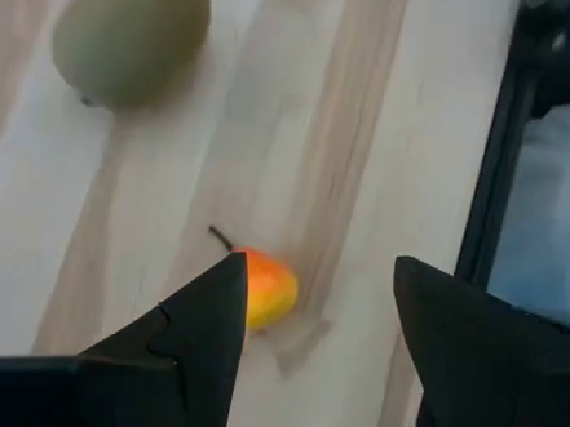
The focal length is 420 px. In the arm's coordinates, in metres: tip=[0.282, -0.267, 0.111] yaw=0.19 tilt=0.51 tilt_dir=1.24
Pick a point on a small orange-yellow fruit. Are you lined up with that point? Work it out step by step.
Small orange-yellow fruit: pixel (260, 289)
Going straight down, the gripper lands at: (256, 256)
Error right in the image ≈ 0.000 m
Error up in the image ≈ -0.013 m
Image right, in the arm's axes = (cos(yaw), sin(yaw)) = (cos(0.19), sin(0.19)) = (0.982, 0.189)
Image up, in the arm's axes = (-sin(yaw), cos(yaw)) = (-0.189, 0.982)
Move = error right × image right + error up × image up = 0.000 × (0.982, 0.189) + (-0.013) × (-0.189, 0.982) = (0.002, -0.013) m
New position = tip + move = (0.282, -0.267) + (0.002, -0.013) = (0.284, -0.280) m
Length of the move = √(0.002² + (-0.013)²) = 0.013 m
Lined up (within 0.02 m)? 0.013 < 0.02, so yes
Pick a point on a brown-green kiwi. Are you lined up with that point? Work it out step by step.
Brown-green kiwi: pixel (132, 30)
Going straight down, the gripper lands at: (256, 256)
Error right in the image ≈ -0.055 m
Error up in the image ≈ 0.087 m
Image right, in the arm's axes = (cos(yaw), sin(yaw)) = (cos(0.19), sin(0.19)) = (0.982, 0.189)
Image up, in the arm's axes = (-sin(yaw), cos(yaw)) = (-0.189, 0.982)
Move = error right × image right + error up × image up = -0.055 × (0.982, 0.189) + 0.087 × (-0.189, 0.982) = (-0.070, 0.075) m
New position = tip + move = (0.282, -0.267) + (-0.070, 0.075) = (0.212, -0.192) m
Length of the move = √((-0.070)² + 0.075²) = 0.103 m
Lined up (within 0.02 m)? 0.103 ≥ 0.02, so no
